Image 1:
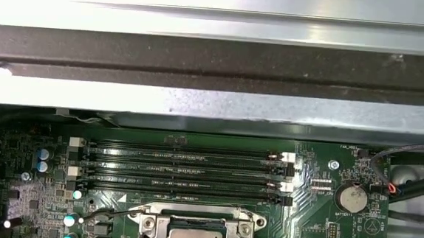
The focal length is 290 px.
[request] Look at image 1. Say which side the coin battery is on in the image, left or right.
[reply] Right.
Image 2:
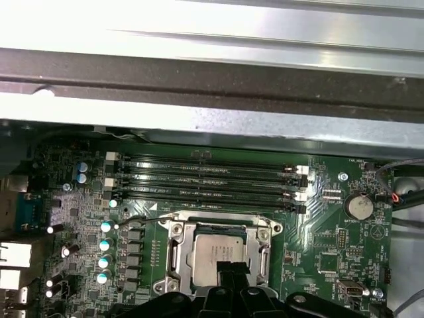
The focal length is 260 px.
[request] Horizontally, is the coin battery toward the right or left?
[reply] Right.
